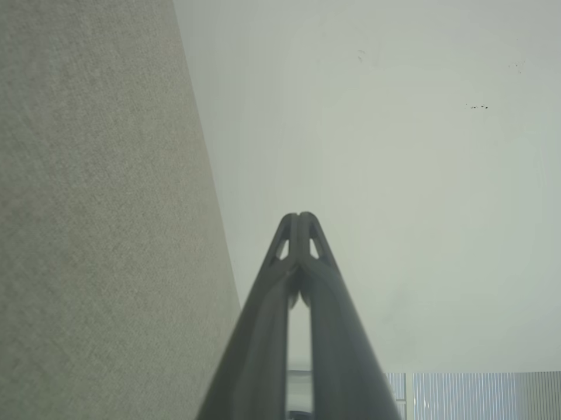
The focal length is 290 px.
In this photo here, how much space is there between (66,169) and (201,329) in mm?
249

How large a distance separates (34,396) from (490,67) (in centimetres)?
62.8

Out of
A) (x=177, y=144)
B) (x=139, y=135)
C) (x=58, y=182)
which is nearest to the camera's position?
(x=58, y=182)

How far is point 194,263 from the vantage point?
0.333 metres

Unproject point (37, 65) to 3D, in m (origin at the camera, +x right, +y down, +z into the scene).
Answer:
(-0.122, -0.073, 0.148)

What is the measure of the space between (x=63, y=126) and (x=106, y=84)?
0.047 metres

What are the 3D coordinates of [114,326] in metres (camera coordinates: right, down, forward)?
(-0.115, 0.081, 0.211)

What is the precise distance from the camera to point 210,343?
38.1 cm

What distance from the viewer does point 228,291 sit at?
46.4 centimetres

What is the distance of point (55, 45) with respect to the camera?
157mm

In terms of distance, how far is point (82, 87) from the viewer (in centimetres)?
17.6

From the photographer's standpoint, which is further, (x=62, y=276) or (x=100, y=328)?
(x=100, y=328)

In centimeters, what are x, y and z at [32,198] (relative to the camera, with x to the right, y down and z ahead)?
(-12.3, -0.6, 15.0)

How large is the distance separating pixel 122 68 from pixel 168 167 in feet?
0.297

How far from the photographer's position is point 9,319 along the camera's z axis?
0.466ft

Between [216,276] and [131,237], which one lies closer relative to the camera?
[131,237]

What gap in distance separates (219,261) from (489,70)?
0.518 m

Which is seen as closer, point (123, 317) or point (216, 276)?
point (123, 317)

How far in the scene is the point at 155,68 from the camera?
251 millimetres

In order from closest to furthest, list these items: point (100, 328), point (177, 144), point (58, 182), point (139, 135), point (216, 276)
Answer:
point (58, 182)
point (100, 328)
point (139, 135)
point (177, 144)
point (216, 276)

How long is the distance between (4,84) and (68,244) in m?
0.086

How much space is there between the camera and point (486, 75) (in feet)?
1.376

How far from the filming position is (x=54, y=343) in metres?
0.167
